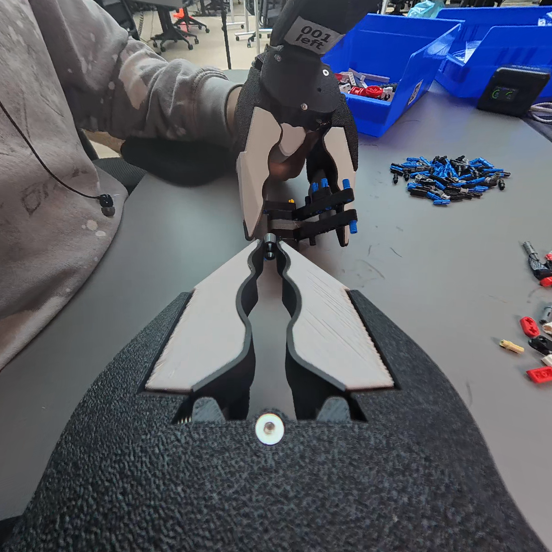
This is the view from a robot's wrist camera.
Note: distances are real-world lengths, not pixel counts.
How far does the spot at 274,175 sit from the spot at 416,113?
365mm
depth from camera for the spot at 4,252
181mm
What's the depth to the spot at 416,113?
441mm
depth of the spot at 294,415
160mm
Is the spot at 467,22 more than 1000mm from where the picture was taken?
Nope
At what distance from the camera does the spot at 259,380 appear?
172mm
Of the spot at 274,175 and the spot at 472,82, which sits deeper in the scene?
The spot at 472,82
